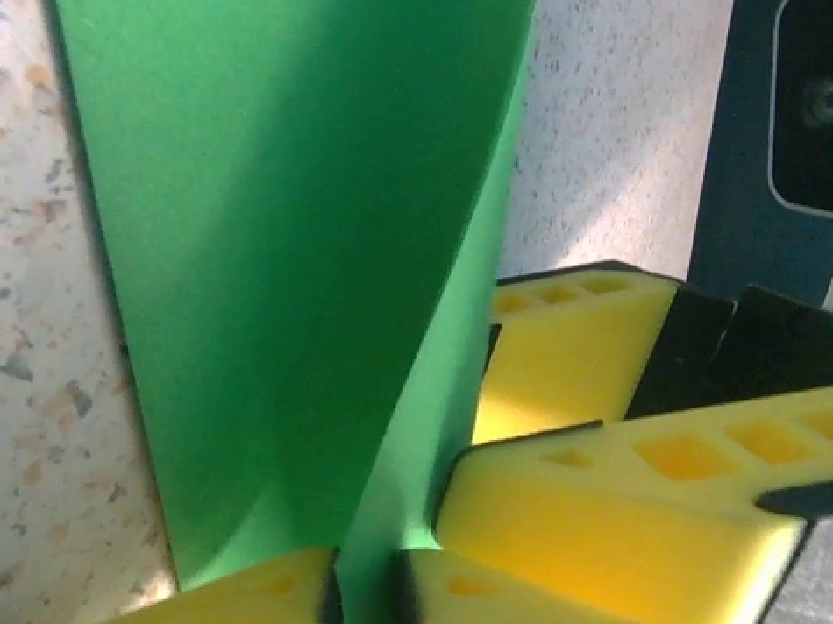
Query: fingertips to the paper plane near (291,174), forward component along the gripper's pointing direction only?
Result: 0.019 m
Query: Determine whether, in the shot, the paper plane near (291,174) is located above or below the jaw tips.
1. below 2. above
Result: 2.
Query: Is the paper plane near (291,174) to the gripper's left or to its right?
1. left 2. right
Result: 1.
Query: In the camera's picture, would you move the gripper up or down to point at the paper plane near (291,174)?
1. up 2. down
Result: 1.
